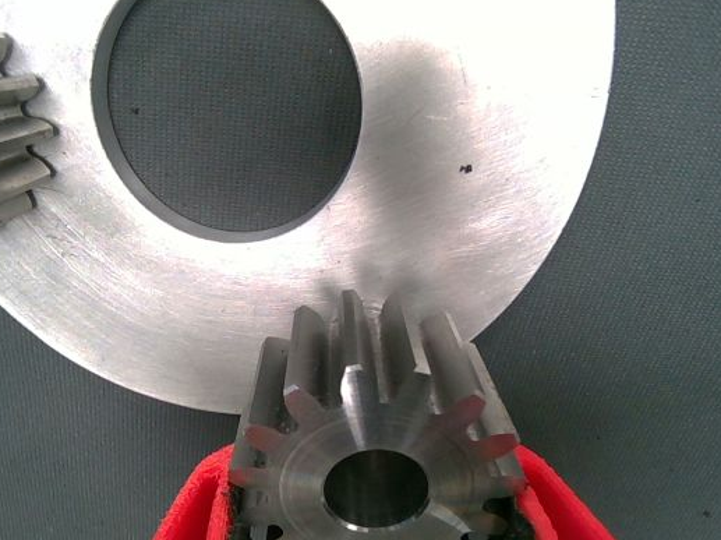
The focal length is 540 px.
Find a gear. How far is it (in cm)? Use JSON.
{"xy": [375, 443], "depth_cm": 7.4}
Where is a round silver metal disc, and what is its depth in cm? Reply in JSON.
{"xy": [484, 78], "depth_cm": 9.2}
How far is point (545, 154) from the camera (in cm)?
9.7
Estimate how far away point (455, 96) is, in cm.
9.4
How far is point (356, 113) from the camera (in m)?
0.101
